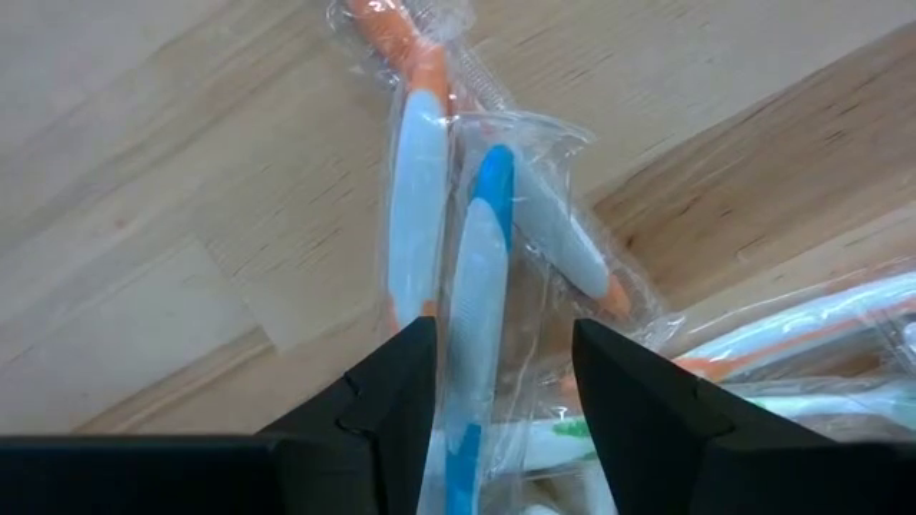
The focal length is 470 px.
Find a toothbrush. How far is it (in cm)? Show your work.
Position in the image: (481, 265)
Opposite edges: (448, 327), (502, 333)
Size in pixels = √((502 − 448)² + (333 − 327)²) = 54 px
Real size ≈ 1.4 cm
Depth = focal length × real size ÷ size in pixels = 470 × 1.4 ÷ 54 = 12.2 cm
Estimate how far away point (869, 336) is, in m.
0.12
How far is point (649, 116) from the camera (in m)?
0.12
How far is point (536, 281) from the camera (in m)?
0.13
